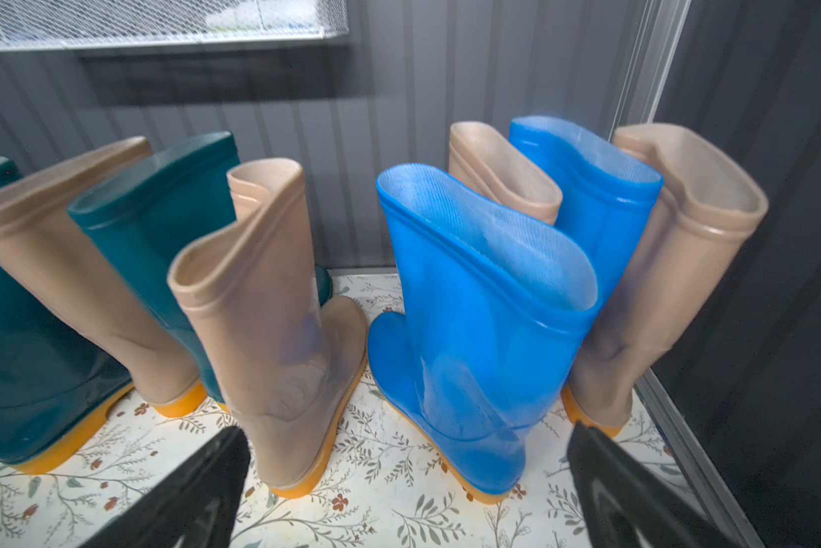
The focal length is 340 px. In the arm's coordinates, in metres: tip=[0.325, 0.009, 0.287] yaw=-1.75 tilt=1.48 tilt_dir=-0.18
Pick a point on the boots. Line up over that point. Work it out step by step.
Boots: pixel (466, 333)
Spot straight below the gripper: below the image
Error right in the image: about 0.030 m
Error up in the image: about 0.100 m
Image right, in the arm's axes = (cos(yaw), sin(yaw)) = (cos(-1.75), sin(-1.75)) = (-0.178, -0.984)
Image up, in the arm's axes = (-sin(yaw), cos(yaw)) = (0.984, -0.178)
Move = error right * image right + error up * image up = 0.030 * (-0.178, -0.984) + 0.100 * (0.984, -0.178) = (0.093, -0.047) m
Goal = tip + move = (0.325, 0.009) + (0.093, -0.047) = (0.418, -0.038) m
Length of the move = sqrt(0.093^2 + (-0.047)^2) = 0.104 m
Lined up before the move (within 0.02 m)? 0.104 >= 0.02, so no
